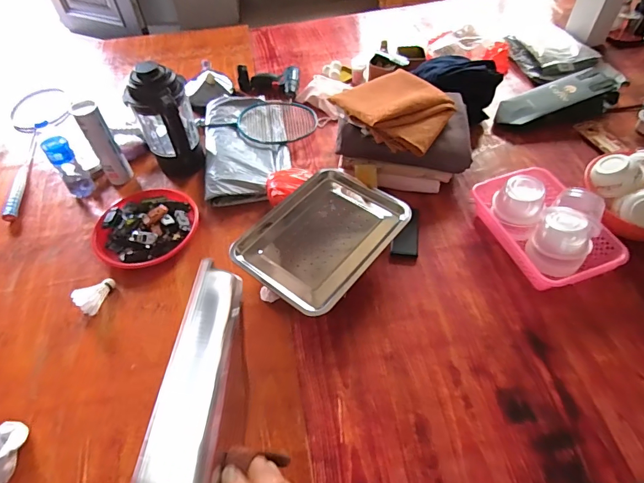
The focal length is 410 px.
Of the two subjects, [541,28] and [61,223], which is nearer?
[61,223]

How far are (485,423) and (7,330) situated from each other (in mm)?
992

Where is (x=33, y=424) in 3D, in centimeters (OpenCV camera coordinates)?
(-52.8, 33.6, 75.1)

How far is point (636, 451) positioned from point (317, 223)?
70.9 cm

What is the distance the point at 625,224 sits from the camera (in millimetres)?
898

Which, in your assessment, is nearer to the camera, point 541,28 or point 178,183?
point 178,183

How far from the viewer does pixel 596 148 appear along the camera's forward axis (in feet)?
3.652

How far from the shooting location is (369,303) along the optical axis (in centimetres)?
89.0

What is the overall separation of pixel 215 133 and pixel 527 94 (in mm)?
943

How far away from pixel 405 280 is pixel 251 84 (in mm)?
904

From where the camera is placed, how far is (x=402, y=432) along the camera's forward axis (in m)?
0.728

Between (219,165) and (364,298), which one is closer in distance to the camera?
(364,298)

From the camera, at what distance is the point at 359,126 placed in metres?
1.011

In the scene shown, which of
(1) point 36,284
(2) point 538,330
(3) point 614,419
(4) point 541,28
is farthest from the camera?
(4) point 541,28

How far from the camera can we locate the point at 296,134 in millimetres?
1240

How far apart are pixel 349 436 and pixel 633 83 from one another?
1452 millimetres

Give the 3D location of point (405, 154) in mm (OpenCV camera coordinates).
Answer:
(206, -214, 1012)

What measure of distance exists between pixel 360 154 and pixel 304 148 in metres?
0.241

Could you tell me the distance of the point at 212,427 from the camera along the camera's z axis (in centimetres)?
33.7

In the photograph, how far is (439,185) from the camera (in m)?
1.057

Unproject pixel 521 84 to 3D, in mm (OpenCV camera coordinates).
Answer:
(675, -532, 1384)

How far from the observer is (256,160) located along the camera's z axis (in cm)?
116.2

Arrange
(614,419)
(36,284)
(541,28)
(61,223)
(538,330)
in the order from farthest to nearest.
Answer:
(541,28) > (61,223) > (36,284) > (538,330) > (614,419)
